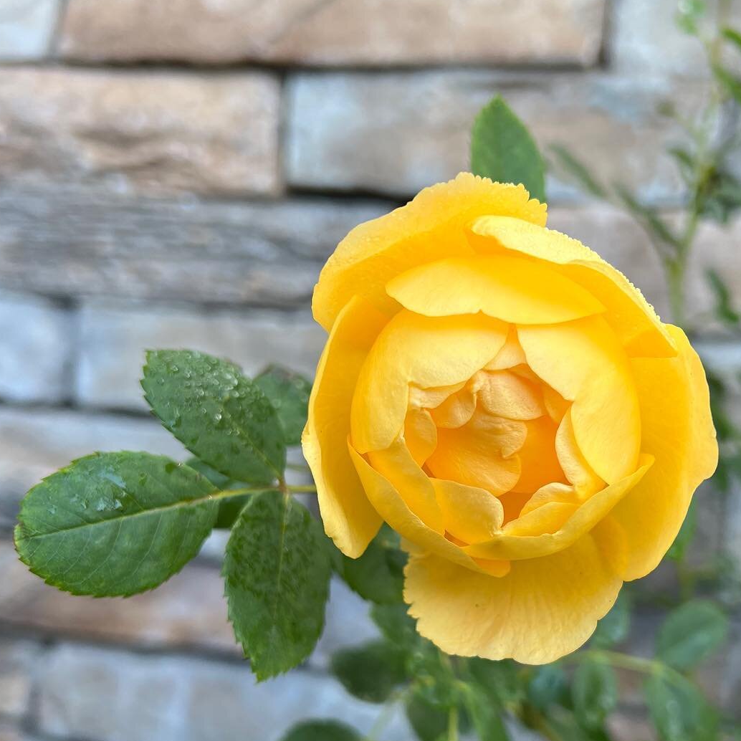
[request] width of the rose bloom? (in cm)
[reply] 7.8
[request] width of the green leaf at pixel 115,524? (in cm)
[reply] 2.8
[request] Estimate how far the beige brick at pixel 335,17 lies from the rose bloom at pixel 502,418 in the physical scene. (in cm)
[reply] 32.4
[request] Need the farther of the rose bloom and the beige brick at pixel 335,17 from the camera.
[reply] beige brick
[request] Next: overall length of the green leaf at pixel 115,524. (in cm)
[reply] 4.1
